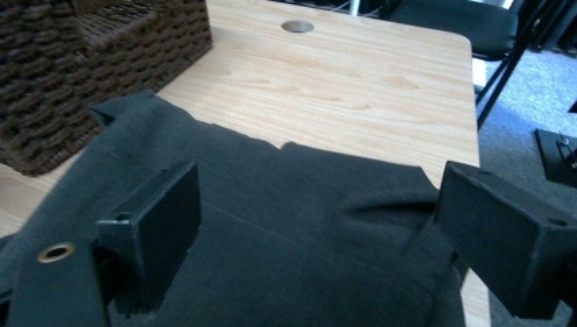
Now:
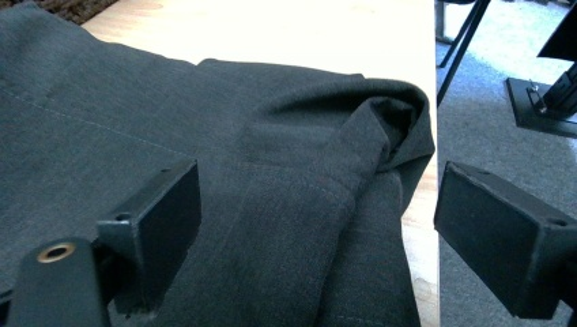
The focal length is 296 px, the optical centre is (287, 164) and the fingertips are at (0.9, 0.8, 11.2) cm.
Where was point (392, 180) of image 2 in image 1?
[454, 275]
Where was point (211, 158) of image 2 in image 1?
[296, 240]
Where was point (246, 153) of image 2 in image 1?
[332, 243]
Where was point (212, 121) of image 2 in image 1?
[296, 205]
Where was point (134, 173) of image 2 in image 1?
[231, 247]
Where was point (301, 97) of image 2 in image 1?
[381, 202]
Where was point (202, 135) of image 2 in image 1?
[287, 217]
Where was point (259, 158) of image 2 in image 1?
[345, 250]
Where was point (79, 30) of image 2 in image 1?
[187, 116]
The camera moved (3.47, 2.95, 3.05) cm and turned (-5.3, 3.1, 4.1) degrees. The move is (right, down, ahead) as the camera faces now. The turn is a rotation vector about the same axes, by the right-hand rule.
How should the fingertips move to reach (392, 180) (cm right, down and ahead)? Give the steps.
Match in image 1: (454, 275)
Lens distortion: small
Without the rotation = (454, 275) rotated by (5.3, -3.1, -4.1) degrees = (435, 231)
Parallax in y = 231 - 180 = 51 px
Pixels from centre = 231 - 164 = 67 px
Depth = (focal length * move down - pixels from centre * move ahead) / parallax = (296 * 2.95 - 67 * 3.05) / 51 = (873.2 - 204.35) / 51 = 668.85 / 51 = 13.1 cm
Right of the camera = (x - centre x) * depth / focal length = (392 - 287) * 13.1 / 296 = 4.6 cm
Down from the camera = (y - centre y) * depth / focal length = (180 - 164) * 13.1 / 296 = 0.7 cm
From the fingertips = (right, down, depth) - fingertips = (4.6, 0.7, 13.1) - (0.9, 0.8, 11.2) = (3.7, -0.1, 1.9) cm
Between the fingers? no
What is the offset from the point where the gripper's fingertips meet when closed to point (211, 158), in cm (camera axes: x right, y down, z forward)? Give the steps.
Match in image 1: (296, 240)
Lens distortion: small
Without the rotation = (296, 240) rotated by (5.3, -3.1, -4.1) degrees = (284, 211)
Parallax in x = 284 - 211 = 73 px
Pixels from centre = 284 - 287 = -3 px
Depth = (focal length * move right - pixels from centre * move ahead) / parallax = (296 * 3.47 - (-3) * 3.05) / 73 = (1027.12 - (-9.15)) / 73 = 1036.27 / 73 = 14.2 cm
Right of the camera = (x - centre x) * depth / focal length = (211 - 287) * 14.2 / 296 = -3.6 cm
Down from the camera = (y - centre y) * depth / focal length = (158 - 164) * 14.2 / 296 = -0.3 cm
From the fingertips = (right, down, depth) - fingertips = (-3.6, -0.3, 14.2) - (0.9, 0.8, 11.2) = (-4.5, -1.1, 3.0) cm
Between the fingers? no
